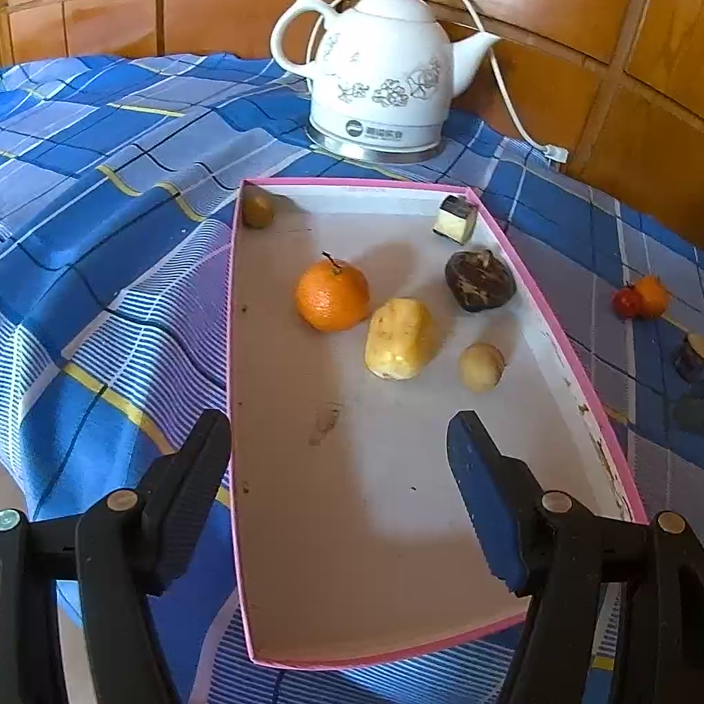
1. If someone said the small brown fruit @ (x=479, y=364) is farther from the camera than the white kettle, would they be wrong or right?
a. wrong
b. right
a. wrong
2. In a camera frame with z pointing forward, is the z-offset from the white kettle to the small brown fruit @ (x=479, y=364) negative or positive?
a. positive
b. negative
b. negative
